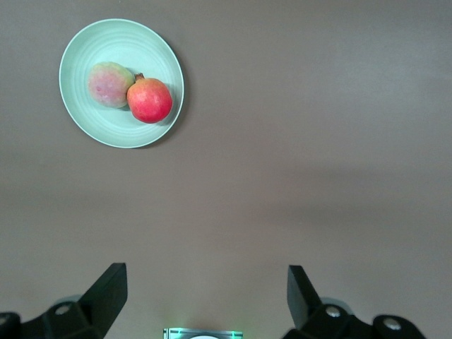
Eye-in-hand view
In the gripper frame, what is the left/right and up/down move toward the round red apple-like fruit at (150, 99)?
left by 11.7 centimeters, then up by 14.4 centimeters

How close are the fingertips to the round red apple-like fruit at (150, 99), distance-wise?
roughly 36.5 centimeters

